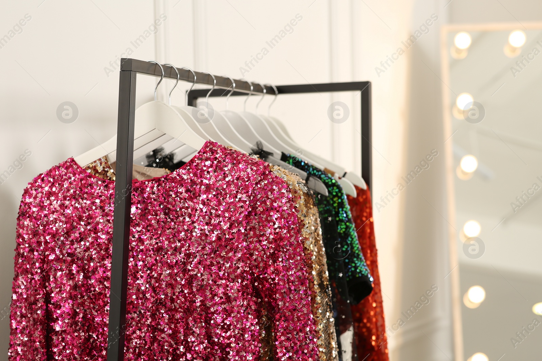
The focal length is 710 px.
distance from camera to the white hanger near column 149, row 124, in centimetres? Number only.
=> 166.2
